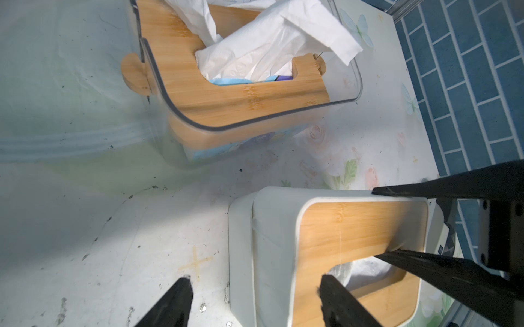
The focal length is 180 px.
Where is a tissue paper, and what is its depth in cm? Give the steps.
Pixel: (295, 29)
Opposite edges: (195, 55), (344, 27)
Span in the image = √((344 - 195)² + (55 - 27)²) = 152 px
Real span ≈ 10.2 cm
Distance = focal length × real span / span in the image = 180 × 10.2 / 152 = 12.1 cm
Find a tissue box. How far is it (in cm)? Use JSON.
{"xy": [259, 108], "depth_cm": 15.6}
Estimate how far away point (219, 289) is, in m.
0.190
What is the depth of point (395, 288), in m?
0.159
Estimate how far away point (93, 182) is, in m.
0.158
